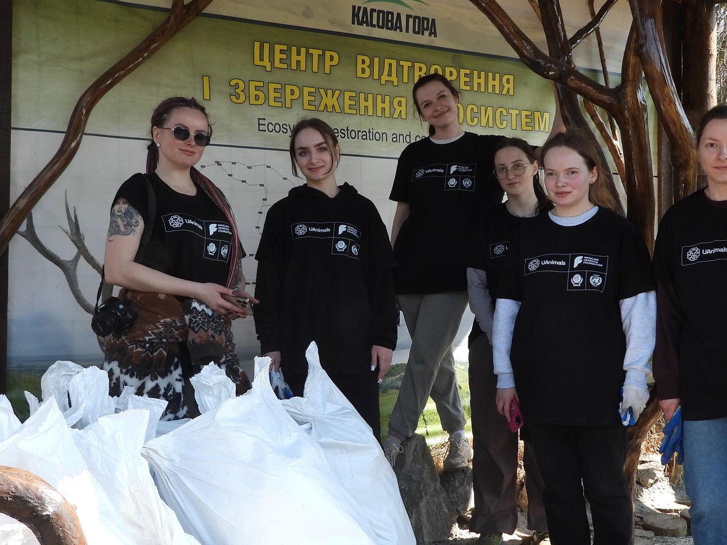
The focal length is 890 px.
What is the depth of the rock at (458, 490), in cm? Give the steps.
Endpoints: (456, 469), (456, 515)
Physical size ≈ 23.0 cm
Size in pixels = 515 - 469 = 46 px
Distance from the camera = focal length × physical size / size in pixels = 890 × 23.0 / 46 = 445.0 cm
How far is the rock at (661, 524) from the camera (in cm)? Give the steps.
Endpoints: (641, 521), (688, 528)
Physical size ≈ 23.3 cm
Size in pixels = √((688 - 641)² + (528 - 521)²) = 48 px
Distance from the camera = focal length × physical size / size in pixels = 890 × 23.3 / 48 = 432.0 cm
